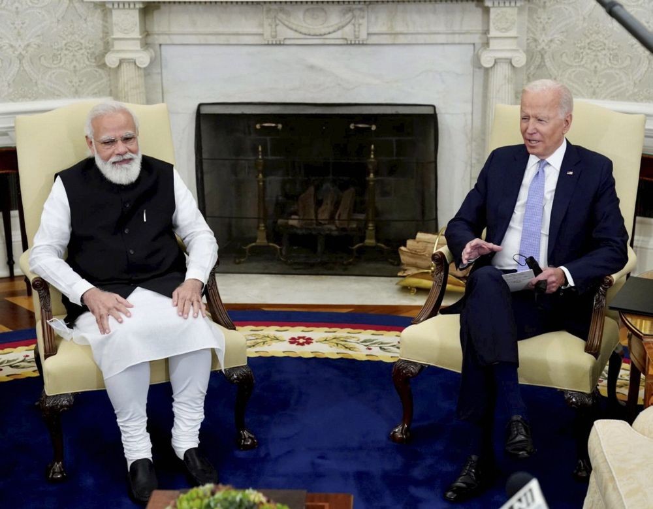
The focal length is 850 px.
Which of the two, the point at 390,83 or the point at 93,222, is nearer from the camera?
the point at 93,222

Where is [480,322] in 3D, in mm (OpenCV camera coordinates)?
(455, 201, 2518)

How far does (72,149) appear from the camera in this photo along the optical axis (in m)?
3.05

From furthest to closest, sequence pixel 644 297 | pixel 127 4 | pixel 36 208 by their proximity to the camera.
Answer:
1. pixel 127 4
2. pixel 36 208
3. pixel 644 297

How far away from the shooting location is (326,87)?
4781mm

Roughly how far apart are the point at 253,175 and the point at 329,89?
2.26 ft

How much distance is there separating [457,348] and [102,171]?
1.29 metres

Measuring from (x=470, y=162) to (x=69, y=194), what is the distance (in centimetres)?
261

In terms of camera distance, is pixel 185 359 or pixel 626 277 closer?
pixel 185 359

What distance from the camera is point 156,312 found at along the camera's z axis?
261 cm

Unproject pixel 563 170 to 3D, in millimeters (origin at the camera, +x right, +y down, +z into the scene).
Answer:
(778, -275, 2799)

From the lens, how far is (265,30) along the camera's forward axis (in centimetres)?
468

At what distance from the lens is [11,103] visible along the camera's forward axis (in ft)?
15.5

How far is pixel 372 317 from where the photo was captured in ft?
13.5

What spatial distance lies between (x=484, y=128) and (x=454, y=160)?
0.83 ft

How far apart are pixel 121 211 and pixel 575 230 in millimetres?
1485

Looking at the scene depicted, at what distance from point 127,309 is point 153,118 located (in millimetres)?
887

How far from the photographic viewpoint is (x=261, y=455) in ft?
9.29

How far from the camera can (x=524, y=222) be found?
2.81 m

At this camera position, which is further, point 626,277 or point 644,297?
point 626,277

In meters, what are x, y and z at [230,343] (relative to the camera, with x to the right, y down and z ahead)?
(-0.31, 0.29, 2.75)

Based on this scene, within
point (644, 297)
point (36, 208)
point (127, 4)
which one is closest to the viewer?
point (644, 297)

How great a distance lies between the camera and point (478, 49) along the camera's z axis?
4613mm
